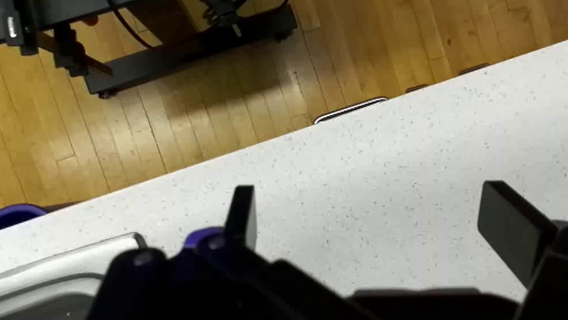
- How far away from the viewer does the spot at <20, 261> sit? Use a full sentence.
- The z-distance from the camera to the spot at <20, 261> is 40.4 cm.
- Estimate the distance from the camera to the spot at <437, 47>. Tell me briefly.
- The spot at <437, 47> sits 132.7 cm from the camera.
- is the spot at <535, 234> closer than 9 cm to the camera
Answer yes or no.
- no
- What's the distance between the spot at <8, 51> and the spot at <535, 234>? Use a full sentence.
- Measured in 3D, the distance from the spot at <8, 51> to the spot at <535, 234> is 145.6 cm.
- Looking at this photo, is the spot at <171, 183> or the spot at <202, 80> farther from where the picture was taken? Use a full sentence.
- From the camera's viewpoint, the farther of the spot at <171, 183> and the spot at <202, 80> is the spot at <202, 80>.
